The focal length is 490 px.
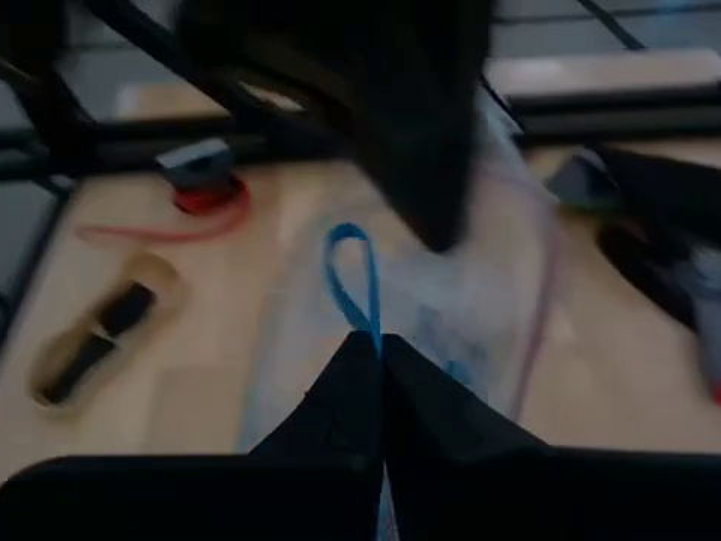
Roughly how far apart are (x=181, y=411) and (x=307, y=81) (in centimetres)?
26.5

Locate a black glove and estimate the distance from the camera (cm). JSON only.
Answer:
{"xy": [696, 226], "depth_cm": 40.1}

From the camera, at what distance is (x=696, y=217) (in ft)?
1.314

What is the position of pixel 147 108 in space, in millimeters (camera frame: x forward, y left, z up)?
(559, 251, 191)

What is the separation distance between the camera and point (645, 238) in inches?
16.05

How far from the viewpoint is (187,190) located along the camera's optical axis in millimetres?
444

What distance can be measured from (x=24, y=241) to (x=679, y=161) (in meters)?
0.577

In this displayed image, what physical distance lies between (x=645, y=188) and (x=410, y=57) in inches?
14.42

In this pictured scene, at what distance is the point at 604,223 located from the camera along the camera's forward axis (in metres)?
0.431

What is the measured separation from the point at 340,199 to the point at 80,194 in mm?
257

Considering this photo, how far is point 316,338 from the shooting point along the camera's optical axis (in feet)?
1.165

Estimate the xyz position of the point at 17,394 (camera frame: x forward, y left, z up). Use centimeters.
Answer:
(32.0, 23.9, -8.6)

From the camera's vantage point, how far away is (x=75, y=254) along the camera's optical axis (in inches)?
16.05

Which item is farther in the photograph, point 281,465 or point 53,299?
point 53,299

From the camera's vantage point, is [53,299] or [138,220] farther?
[138,220]

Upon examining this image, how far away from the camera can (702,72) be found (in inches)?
23.61

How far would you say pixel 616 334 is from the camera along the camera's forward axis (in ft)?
1.187

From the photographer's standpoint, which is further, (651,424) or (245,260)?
(245,260)
